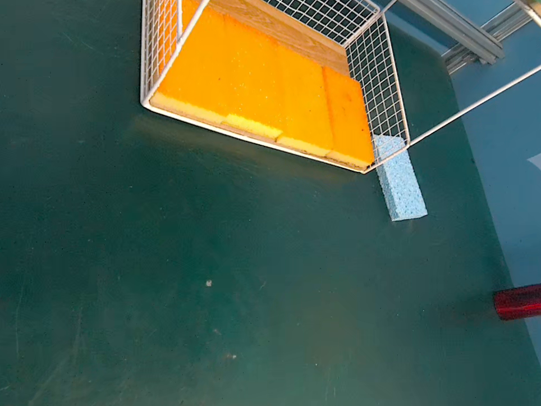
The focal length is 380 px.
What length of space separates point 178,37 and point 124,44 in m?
0.091

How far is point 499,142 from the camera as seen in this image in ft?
2.419

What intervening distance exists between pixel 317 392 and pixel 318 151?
0.762 ft

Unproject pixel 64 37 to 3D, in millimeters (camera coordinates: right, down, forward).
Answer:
(-168, -125, 316)

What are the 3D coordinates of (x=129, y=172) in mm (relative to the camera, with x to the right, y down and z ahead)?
(-116, -22, 313)

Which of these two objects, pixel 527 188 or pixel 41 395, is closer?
pixel 41 395

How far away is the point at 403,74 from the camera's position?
665 mm

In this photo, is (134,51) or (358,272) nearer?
(134,51)

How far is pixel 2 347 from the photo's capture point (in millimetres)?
231

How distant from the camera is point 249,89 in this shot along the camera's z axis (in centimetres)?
37.5

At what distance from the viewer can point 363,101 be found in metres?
0.495

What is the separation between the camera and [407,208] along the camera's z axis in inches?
20.38

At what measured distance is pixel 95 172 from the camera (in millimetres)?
296

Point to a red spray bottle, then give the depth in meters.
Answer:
(536,299), 0.565 meters

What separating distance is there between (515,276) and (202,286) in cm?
65.2

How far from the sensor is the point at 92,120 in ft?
1.012

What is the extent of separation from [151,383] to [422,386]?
330 mm

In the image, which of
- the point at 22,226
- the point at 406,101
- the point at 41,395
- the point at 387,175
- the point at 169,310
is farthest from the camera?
the point at 406,101
